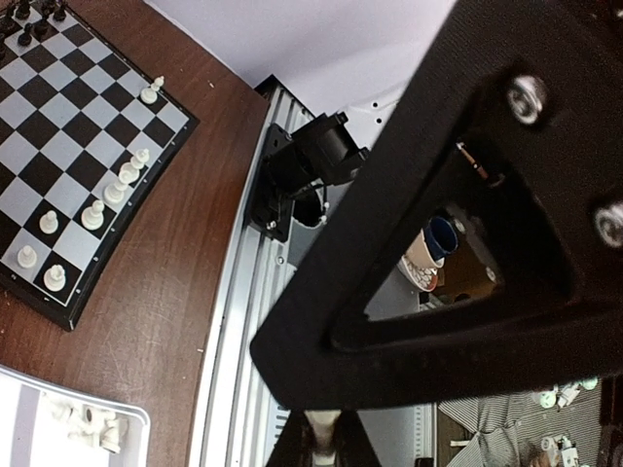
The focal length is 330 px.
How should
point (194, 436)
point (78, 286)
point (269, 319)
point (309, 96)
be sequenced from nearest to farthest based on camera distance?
point (269, 319) < point (78, 286) < point (194, 436) < point (309, 96)

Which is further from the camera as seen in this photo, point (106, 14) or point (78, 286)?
point (106, 14)

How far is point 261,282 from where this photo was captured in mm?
387

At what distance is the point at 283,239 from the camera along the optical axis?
1.417 ft

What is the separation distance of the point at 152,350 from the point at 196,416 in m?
0.075

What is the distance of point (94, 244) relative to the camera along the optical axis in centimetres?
22.9

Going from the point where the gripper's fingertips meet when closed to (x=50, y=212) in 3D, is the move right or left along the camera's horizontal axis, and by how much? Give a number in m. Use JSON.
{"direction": "left", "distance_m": 0.201}

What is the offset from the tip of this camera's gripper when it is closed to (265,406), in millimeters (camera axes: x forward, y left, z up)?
(233, 61, -125)

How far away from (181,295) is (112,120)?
0.192m

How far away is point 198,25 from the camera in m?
0.451

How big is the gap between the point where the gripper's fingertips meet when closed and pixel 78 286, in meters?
0.223

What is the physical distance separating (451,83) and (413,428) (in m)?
0.657

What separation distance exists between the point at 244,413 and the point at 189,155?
11.69 inches

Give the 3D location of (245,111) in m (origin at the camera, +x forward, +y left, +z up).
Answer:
(0.467, 0.114, 0.202)

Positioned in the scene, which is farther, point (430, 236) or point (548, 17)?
point (430, 236)

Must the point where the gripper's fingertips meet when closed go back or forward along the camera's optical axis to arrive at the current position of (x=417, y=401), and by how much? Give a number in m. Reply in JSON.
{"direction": "back", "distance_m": 0.044}

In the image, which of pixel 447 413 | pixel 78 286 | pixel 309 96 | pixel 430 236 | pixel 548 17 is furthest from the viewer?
pixel 447 413

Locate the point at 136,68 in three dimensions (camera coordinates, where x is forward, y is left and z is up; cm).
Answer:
(30.7, 21.6, 20.6)

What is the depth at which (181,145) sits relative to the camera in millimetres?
335

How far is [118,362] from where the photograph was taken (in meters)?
0.228

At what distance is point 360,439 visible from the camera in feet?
0.227

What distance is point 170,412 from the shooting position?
0.810ft

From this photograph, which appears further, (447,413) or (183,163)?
(447,413)

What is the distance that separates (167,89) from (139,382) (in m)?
0.341

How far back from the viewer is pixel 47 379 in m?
0.174

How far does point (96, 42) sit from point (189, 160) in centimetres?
18.9

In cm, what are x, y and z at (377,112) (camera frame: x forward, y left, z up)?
(32.9, -6.1, 14.0)
